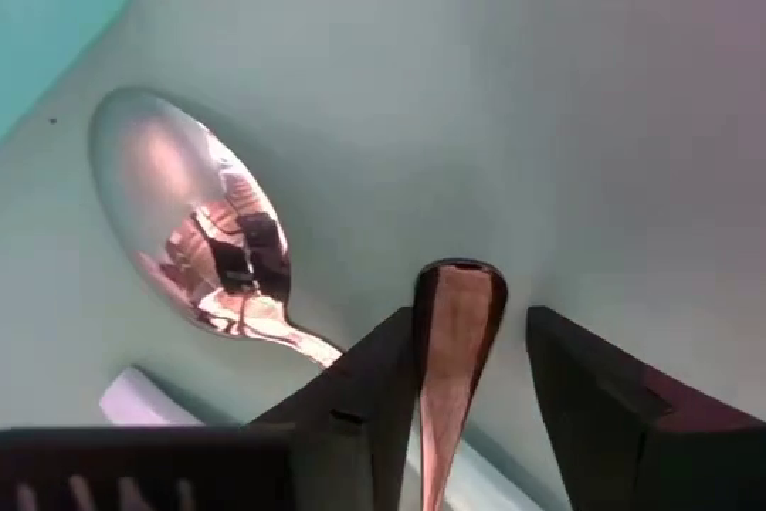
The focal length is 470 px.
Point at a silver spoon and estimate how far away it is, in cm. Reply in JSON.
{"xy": [182, 198], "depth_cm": 10.7}
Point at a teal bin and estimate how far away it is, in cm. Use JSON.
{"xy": [43, 30], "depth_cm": 10.1}
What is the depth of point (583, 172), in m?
0.102
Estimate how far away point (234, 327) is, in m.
0.117
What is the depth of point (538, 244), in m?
0.109
